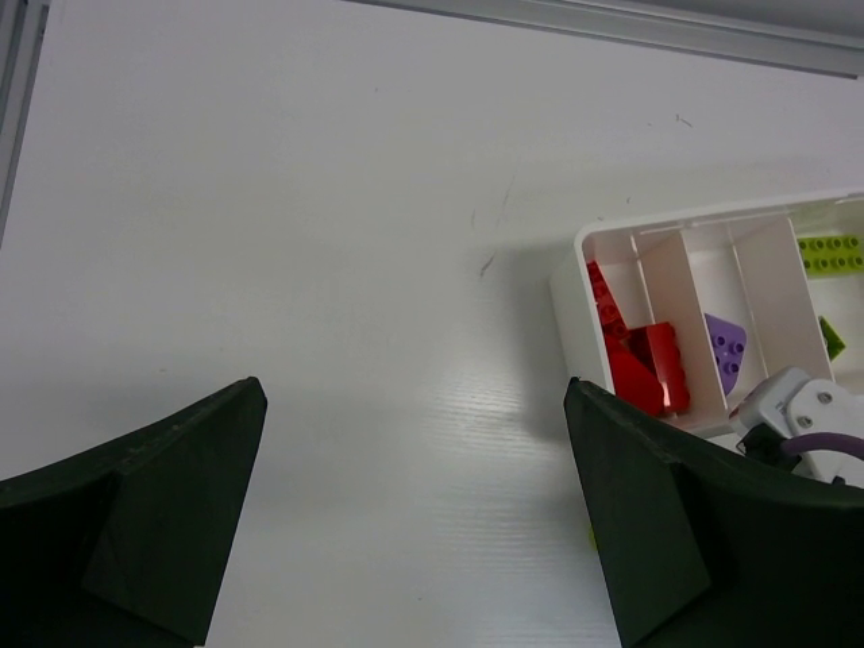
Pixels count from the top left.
### Nudging the purple brick @ column 729, row 354 sideways with fingers on its right side in the camera's view: toward the gripper or away from the gripper?
toward the gripper

### With columns numbered from the left edge, is the column shift that would bring the purple brick @ column 729, row 354 to the centre positive or negative?
negative

